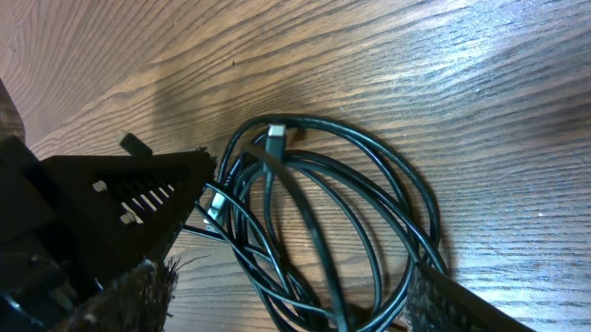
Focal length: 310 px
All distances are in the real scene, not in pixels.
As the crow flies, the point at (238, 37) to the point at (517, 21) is fourteen centimetres.
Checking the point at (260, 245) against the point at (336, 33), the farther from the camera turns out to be the point at (260, 245).
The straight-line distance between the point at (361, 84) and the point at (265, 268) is fifteen centimetres.
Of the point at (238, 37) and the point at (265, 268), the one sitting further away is the point at (265, 268).
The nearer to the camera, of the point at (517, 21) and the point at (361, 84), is the point at (517, 21).
